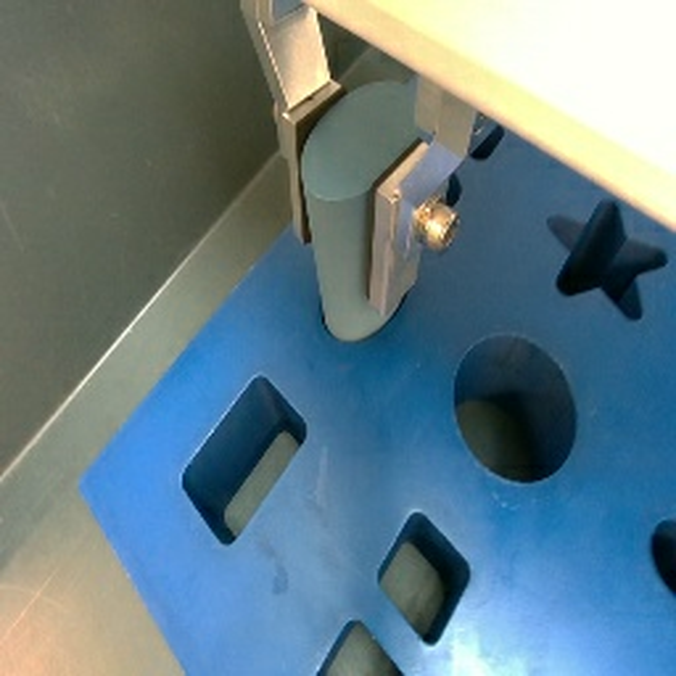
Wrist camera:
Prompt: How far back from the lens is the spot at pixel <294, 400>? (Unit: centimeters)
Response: 15.8 cm

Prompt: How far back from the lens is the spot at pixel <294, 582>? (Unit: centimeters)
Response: 13.5 cm

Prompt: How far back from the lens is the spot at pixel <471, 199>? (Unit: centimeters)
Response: 18.5 cm

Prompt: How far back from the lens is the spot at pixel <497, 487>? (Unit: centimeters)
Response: 14.0 cm

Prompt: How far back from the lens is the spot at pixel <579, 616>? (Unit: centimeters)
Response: 12.4 cm

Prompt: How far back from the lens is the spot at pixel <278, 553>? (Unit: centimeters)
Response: 13.8 cm

